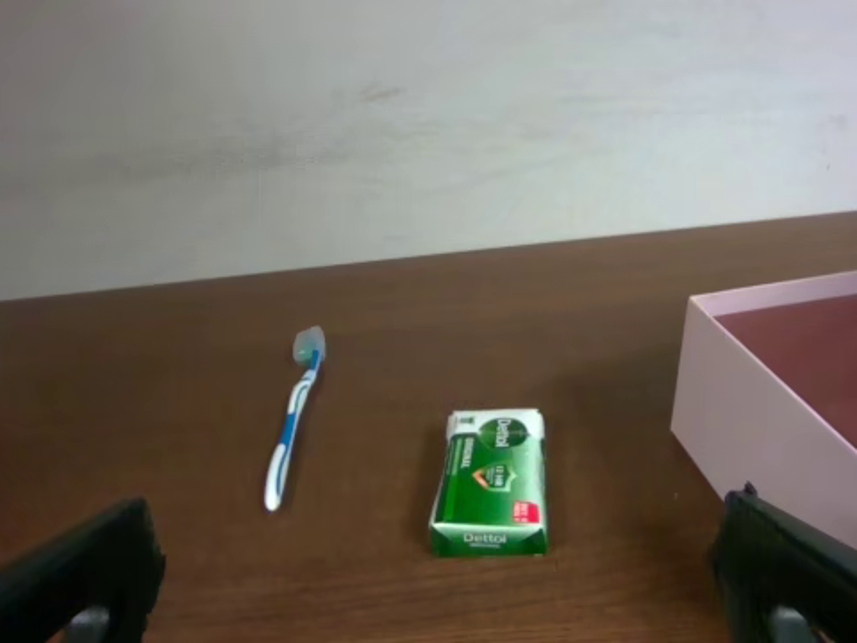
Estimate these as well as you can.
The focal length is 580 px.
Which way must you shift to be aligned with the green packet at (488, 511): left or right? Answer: right
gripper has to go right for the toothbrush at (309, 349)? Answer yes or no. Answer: no
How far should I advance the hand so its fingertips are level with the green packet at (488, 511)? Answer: 5.6 in
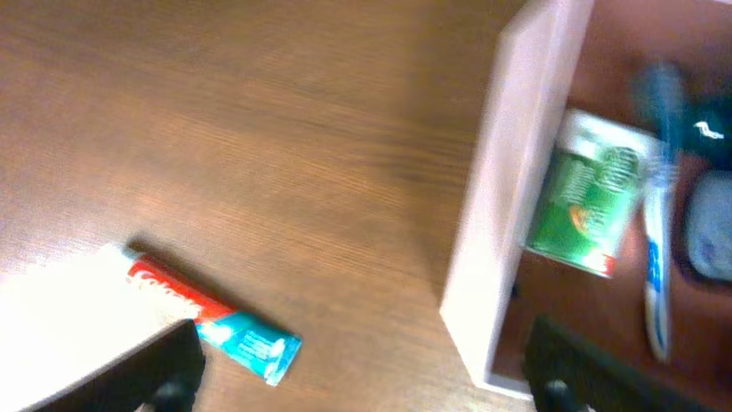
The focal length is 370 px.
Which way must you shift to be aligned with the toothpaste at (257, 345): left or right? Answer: left
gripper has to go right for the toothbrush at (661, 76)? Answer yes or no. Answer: yes
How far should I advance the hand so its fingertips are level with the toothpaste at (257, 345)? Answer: 4.4 in
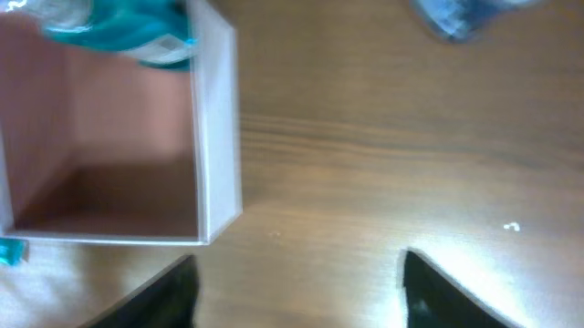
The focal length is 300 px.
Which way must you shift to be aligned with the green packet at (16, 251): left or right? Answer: left
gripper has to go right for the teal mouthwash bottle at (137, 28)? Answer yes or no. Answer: no
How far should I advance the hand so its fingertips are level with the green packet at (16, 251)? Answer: 8.2 in
